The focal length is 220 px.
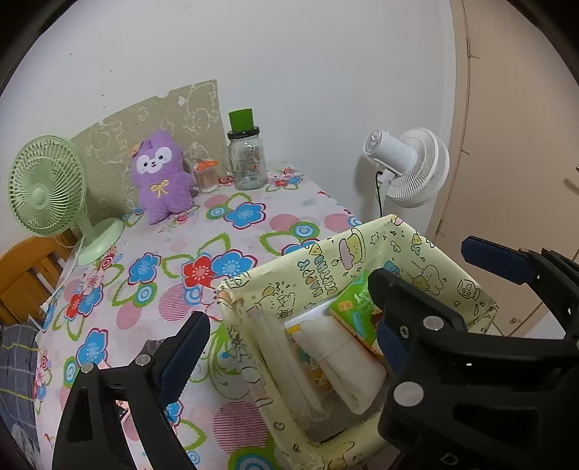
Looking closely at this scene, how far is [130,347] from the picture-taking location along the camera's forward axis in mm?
219

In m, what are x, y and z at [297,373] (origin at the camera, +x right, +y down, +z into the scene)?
(0.004, 0.087, 0.144)

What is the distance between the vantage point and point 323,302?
238mm

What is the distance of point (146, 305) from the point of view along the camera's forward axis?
10.68 inches

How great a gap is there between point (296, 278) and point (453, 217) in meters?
1.17

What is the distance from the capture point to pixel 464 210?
87.3 cm

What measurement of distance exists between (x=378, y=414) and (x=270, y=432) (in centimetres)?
7.3

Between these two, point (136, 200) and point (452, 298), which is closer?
point (452, 298)

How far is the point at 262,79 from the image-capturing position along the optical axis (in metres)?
0.45

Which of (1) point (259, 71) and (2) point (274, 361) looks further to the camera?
(1) point (259, 71)

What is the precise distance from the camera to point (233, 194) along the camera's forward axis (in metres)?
0.49

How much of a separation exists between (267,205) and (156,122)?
372 mm

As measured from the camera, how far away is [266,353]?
15.7cm

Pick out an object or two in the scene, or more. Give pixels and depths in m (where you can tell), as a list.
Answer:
- purple plush [161, 177]: 0.403 m
- green tissue pack [356, 315]: 0.188 m
- white folded cloth [340, 362]: 0.152 m
- clear plastic sleeve [286, 365]
- yellow cartoon-print fabric bin [326, 264]: 0.207 m

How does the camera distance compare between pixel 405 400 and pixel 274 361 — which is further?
pixel 274 361

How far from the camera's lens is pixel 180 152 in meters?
0.44

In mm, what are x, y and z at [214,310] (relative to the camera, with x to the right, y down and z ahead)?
(-99, 73, 263)

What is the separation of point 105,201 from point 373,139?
807mm
